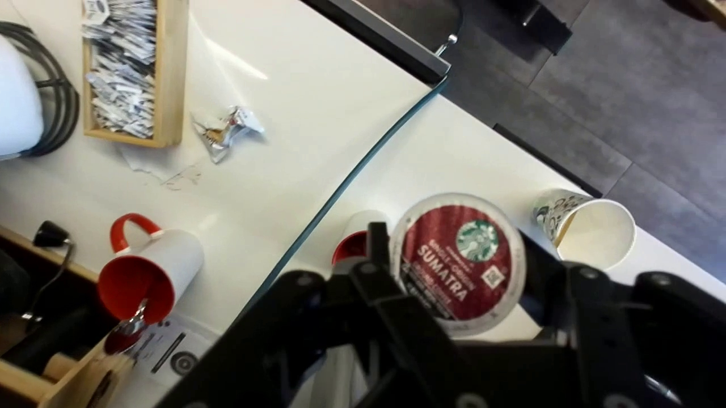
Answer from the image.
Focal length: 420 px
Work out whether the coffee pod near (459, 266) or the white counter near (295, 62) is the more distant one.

The white counter

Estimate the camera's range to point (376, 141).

Approximately 54.9 cm

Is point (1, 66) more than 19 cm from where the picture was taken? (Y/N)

Y

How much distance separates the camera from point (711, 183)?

Approximately 145.6 cm

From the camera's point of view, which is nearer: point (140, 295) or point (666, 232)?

Point (140, 295)

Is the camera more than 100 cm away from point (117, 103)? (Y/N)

N

